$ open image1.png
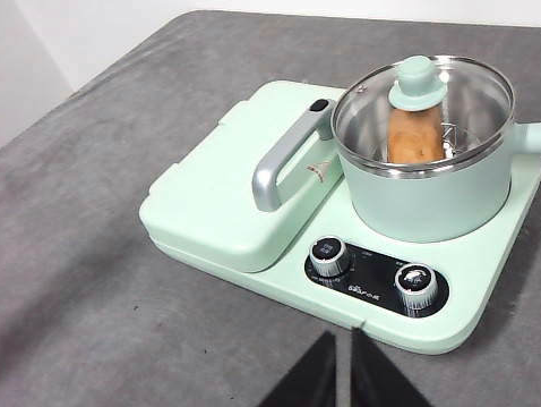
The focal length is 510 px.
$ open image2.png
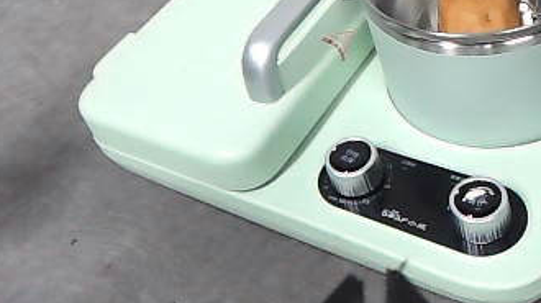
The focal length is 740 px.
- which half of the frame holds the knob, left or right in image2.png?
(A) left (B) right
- B
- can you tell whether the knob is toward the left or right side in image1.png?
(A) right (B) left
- A
